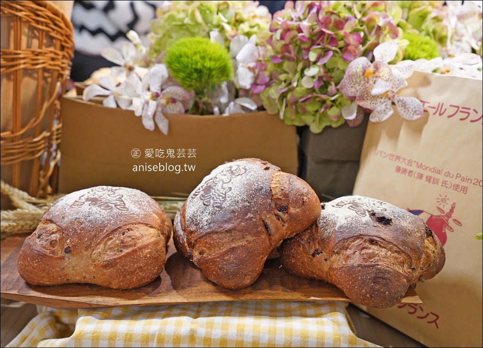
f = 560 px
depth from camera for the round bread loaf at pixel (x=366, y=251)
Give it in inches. 21.7 inches
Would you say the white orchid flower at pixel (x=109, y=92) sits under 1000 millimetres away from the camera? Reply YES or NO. YES
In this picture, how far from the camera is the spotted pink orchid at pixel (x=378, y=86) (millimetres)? 648 millimetres
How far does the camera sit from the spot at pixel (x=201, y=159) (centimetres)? 71.2 centimetres
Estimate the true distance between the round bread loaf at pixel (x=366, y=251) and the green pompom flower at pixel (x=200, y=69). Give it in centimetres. 28.3 centimetres
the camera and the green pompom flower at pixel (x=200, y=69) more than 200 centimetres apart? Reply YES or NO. NO
